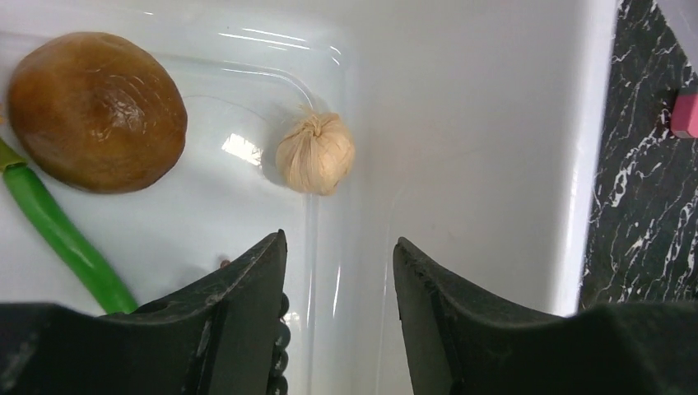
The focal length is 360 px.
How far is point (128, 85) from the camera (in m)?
0.16
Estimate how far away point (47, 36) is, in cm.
16.9
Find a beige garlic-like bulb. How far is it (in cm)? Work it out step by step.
Position in the image: (316, 152)
Edges: (292, 188), (341, 120)
Apparent size = √((341 - 292)² + (188 - 120)²) = 84 px
Real size ≈ 4.8 cm
Distance from the camera = focal length × real size / apparent size = 360 × 4.8 / 84 = 20.6 cm
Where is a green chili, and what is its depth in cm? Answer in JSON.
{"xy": [47, 217], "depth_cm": 17.0}
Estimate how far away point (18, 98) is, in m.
0.15
